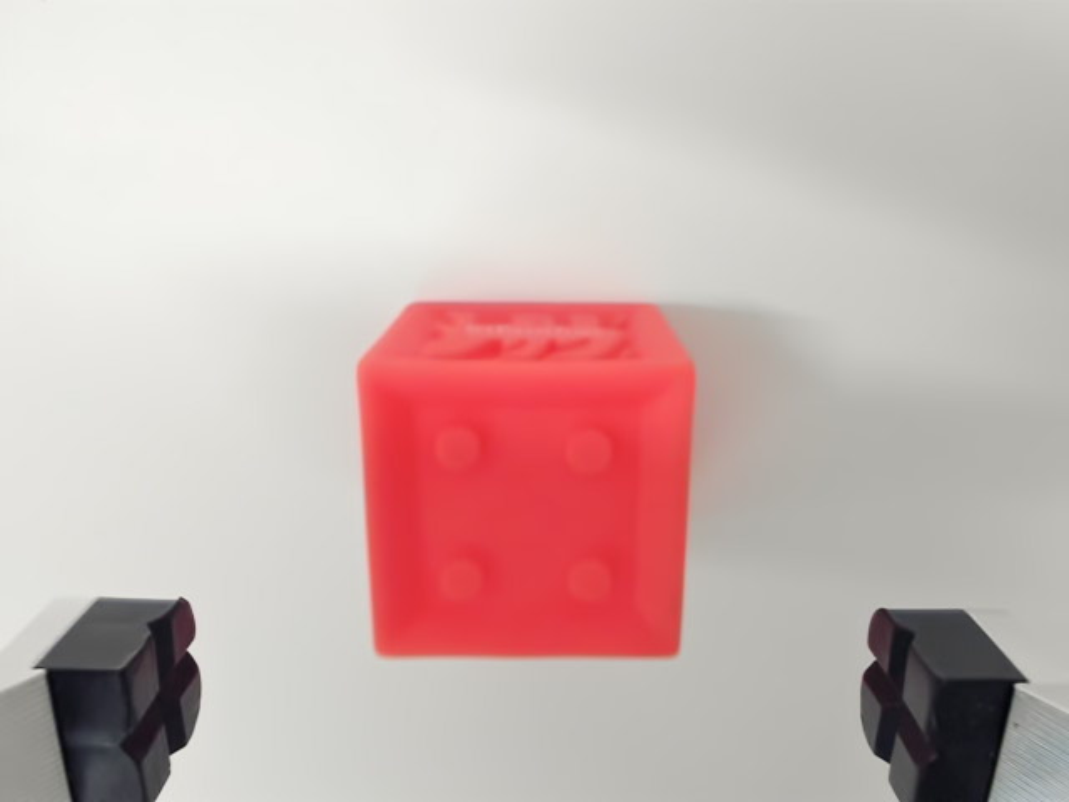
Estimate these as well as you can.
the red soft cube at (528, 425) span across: 0.053 meters
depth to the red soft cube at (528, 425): 0.138 meters
